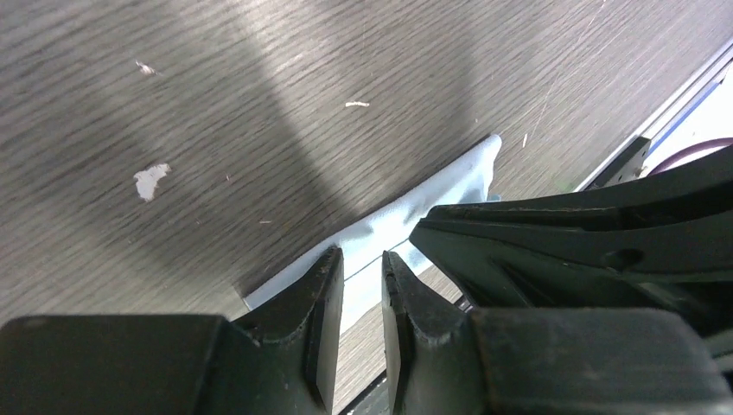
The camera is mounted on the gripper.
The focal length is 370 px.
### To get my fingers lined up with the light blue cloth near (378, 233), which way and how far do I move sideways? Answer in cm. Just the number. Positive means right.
0.7

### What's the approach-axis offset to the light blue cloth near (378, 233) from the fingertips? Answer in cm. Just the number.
1.2

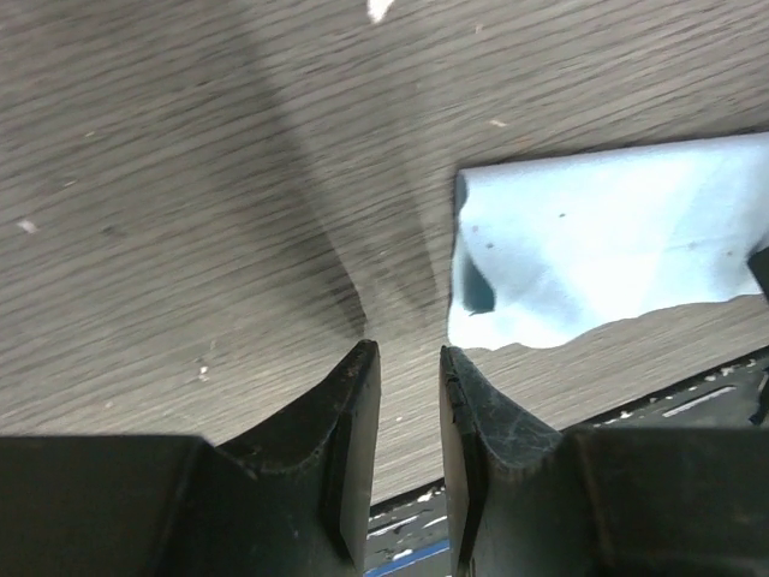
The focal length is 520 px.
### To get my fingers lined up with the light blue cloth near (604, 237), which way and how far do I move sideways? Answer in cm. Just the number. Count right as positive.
5.8

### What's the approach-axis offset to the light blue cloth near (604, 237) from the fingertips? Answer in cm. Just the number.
2.7

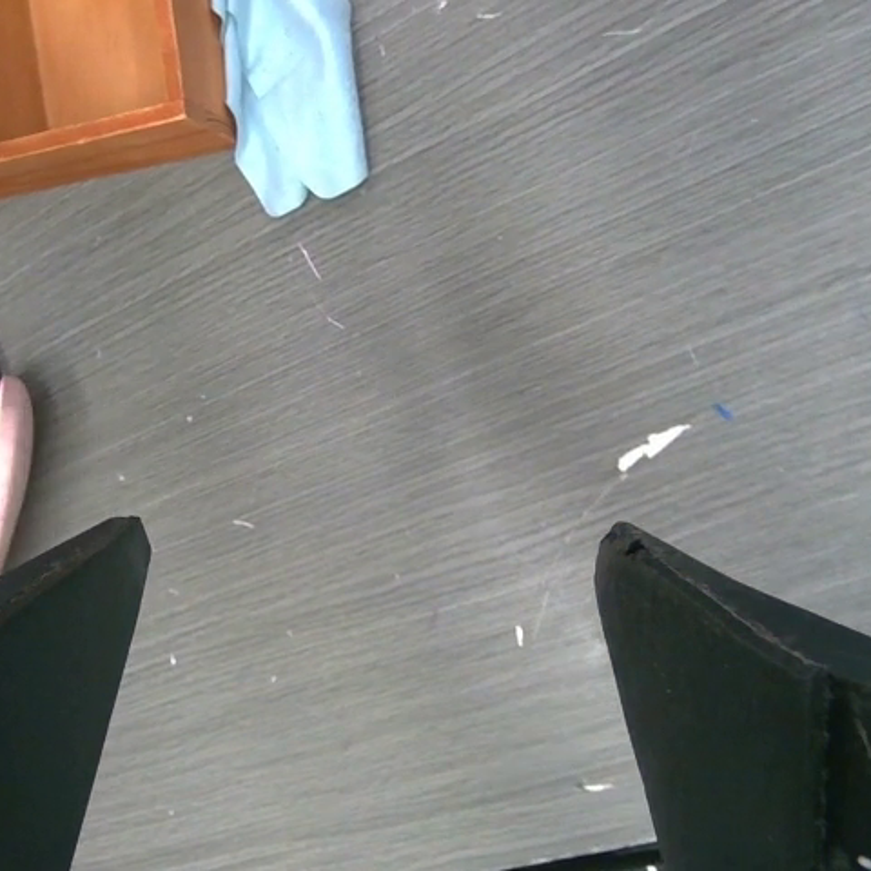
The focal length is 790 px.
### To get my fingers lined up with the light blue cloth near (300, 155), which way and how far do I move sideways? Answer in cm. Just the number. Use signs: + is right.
-2.6

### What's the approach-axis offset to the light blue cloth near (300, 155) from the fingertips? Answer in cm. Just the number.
19.5

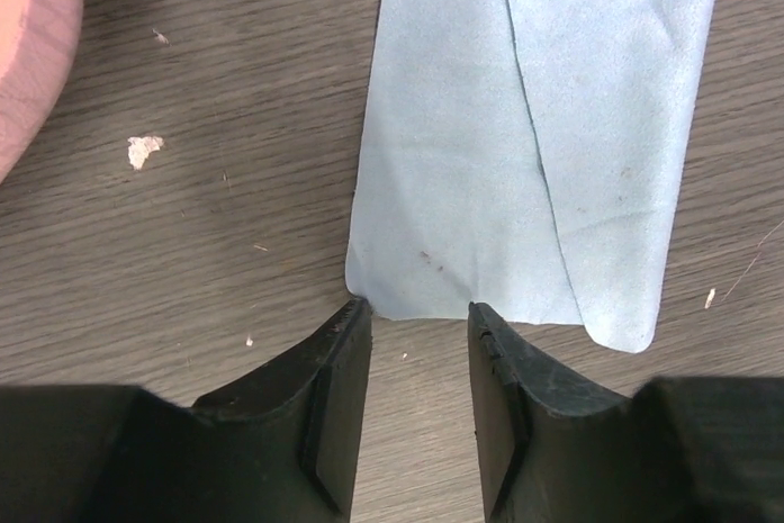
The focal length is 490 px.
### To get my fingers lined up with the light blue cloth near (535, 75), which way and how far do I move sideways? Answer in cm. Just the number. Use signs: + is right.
3.1

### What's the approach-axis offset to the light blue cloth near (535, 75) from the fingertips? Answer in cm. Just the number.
3.4

